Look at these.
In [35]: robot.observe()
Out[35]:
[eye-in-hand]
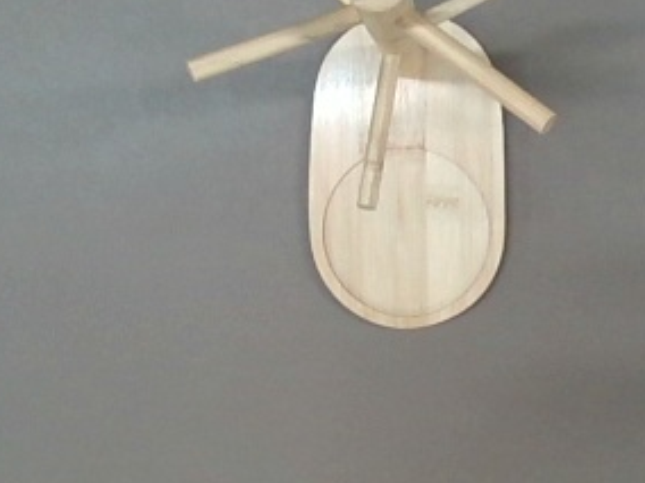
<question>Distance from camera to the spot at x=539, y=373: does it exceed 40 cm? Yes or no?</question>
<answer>yes</answer>
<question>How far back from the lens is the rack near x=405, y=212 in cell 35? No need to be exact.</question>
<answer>It's roughly 62 cm from the lens.</answer>
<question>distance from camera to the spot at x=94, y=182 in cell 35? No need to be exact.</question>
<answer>65 cm, roughly.</answer>
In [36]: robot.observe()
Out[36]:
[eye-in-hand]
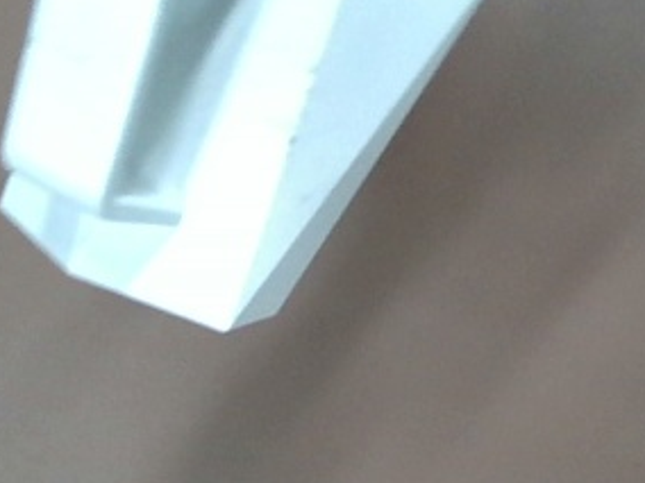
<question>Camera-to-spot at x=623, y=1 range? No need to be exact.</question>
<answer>About 58 cm.</answer>
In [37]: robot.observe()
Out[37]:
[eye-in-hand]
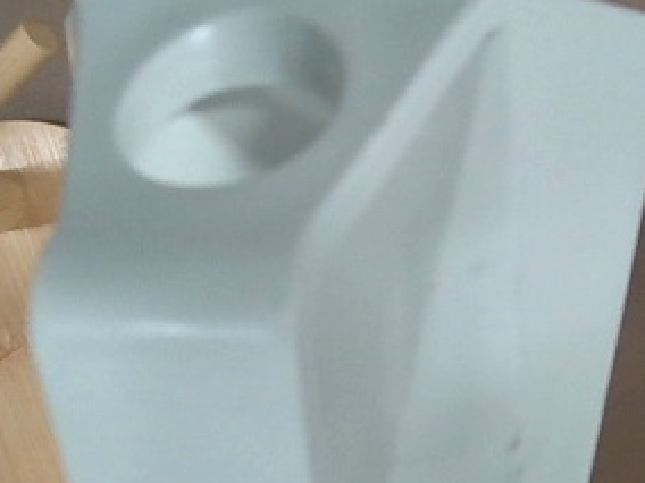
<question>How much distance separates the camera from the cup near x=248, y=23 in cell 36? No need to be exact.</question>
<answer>21 cm.</answer>
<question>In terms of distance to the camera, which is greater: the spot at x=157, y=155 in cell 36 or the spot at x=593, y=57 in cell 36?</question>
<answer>That would be the spot at x=593, y=57 in cell 36.</answer>
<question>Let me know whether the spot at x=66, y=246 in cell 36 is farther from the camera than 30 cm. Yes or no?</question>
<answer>no</answer>
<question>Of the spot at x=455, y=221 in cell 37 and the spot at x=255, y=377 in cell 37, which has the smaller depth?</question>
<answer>It looks like the spot at x=255, y=377 in cell 37 is nearer.</answer>
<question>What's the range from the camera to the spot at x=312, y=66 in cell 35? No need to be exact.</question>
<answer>The depth is 63 cm.</answer>
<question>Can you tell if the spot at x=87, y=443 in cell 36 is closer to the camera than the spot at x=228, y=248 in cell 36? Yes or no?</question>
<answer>no</answer>
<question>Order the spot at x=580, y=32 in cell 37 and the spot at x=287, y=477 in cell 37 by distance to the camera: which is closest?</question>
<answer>It's the spot at x=287, y=477 in cell 37.</answer>
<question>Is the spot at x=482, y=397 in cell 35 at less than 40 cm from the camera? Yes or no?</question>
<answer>no</answer>
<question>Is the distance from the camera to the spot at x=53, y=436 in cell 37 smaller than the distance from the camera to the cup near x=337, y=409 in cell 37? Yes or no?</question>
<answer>no</answer>
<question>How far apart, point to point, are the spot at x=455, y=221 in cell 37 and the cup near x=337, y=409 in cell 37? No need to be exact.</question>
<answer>Looks like 3 cm.</answer>
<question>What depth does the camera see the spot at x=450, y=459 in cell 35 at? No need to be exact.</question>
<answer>The spot at x=450, y=459 in cell 35 sits about 64 cm away.</answer>
